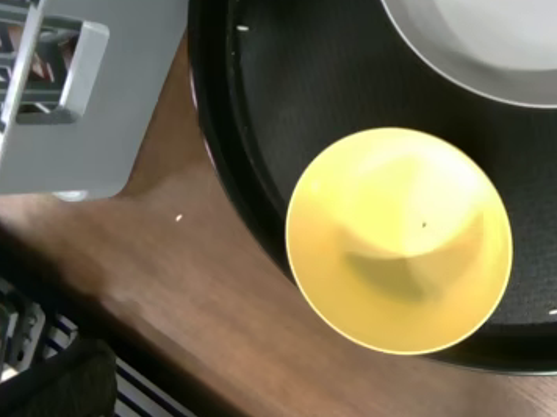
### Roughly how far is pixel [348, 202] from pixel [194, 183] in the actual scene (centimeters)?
Estimated: 11.7 cm.

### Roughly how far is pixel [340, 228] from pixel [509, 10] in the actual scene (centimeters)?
Estimated: 15.6 cm.

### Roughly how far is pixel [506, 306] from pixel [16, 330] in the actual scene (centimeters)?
Estimated: 36.5 cm.

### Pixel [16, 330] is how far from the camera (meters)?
0.430 m, roughly.

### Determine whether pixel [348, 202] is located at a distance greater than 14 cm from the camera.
yes

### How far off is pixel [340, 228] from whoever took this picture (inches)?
Close to 12.2 in.

